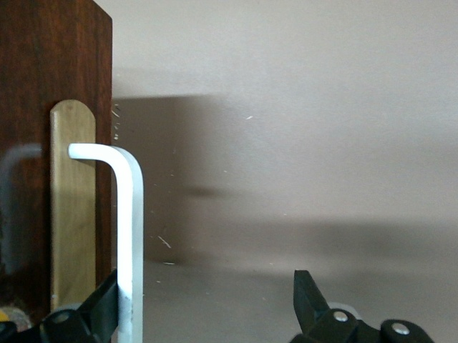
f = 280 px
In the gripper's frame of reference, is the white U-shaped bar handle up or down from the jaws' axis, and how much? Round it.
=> Up by 7 cm.
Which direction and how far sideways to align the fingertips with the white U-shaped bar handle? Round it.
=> Left by 4 cm.
